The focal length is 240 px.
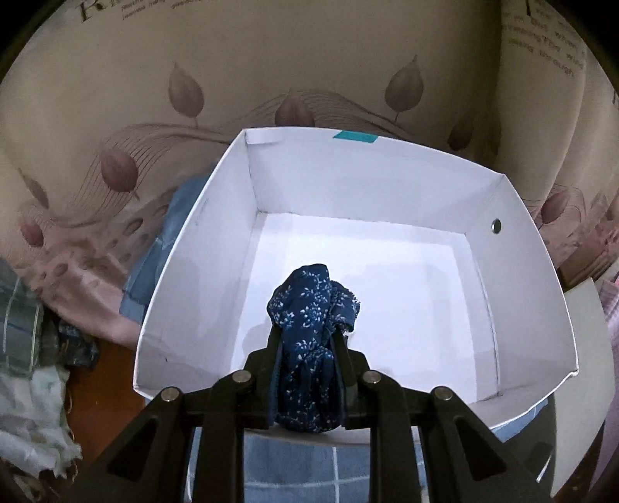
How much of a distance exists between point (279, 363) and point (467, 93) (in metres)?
0.397

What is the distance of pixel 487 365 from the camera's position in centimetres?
18.8

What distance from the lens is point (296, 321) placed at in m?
0.105

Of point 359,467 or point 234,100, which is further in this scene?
point 234,100

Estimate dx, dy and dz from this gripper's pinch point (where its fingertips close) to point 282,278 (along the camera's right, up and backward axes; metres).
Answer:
(-0.023, 0.023, -0.107)

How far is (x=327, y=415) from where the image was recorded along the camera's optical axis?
0.084 m

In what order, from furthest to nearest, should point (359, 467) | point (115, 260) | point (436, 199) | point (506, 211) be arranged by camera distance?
point (115, 260)
point (436, 199)
point (506, 211)
point (359, 467)

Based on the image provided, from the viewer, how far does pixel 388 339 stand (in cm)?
21.1

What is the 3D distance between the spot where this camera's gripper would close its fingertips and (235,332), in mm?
104

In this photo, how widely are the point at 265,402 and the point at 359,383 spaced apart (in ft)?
0.105

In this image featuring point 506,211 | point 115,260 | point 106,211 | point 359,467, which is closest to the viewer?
point 359,467

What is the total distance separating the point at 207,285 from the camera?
6.54 inches

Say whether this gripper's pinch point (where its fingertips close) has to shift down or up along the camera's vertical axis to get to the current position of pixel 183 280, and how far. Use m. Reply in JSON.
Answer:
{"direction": "up", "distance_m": 0.026}

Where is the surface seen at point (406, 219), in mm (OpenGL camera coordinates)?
(122, 57, -265)

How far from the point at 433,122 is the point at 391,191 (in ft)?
0.583

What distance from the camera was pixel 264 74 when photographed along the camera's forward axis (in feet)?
0.714

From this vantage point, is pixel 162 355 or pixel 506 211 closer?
pixel 162 355

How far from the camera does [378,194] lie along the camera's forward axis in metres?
0.242

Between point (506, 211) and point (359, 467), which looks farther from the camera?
point (506, 211)

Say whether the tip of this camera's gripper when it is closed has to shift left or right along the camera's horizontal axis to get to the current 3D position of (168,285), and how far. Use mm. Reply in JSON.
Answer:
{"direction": "left", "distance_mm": 76}

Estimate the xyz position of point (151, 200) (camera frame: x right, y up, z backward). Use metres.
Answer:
(-0.266, 0.114, -0.339)

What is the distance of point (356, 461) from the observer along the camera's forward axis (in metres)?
0.143

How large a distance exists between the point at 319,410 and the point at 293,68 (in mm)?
323

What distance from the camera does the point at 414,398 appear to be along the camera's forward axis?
0.066 meters

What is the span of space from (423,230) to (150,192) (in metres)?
0.421

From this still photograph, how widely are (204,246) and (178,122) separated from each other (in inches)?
9.55

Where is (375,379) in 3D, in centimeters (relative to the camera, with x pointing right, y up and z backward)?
(2.4, -3.9, -7.2)
